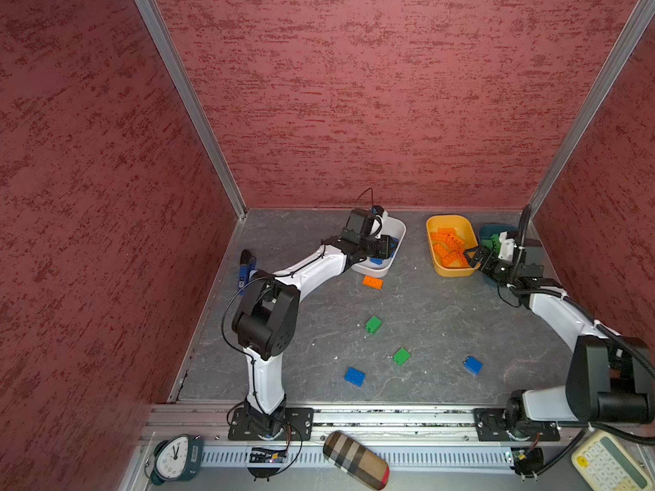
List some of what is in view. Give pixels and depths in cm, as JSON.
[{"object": "orange lego near bin", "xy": [451, 232], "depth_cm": 115.2}, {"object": "blue lego", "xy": [473, 364], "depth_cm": 85.6}, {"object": "green lego large", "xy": [373, 323], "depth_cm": 90.4}, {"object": "green lego lowest", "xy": [402, 356], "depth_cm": 85.9}, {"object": "orange lego loose", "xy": [450, 239], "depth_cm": 112.0}, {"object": "blue lego", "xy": [355, 376], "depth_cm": 81.3}]
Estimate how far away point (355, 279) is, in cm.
102.9
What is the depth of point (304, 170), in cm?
112.0
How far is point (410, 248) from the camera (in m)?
1.120
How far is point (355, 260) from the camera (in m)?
0.733
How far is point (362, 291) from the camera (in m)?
1.006
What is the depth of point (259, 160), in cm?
109.5
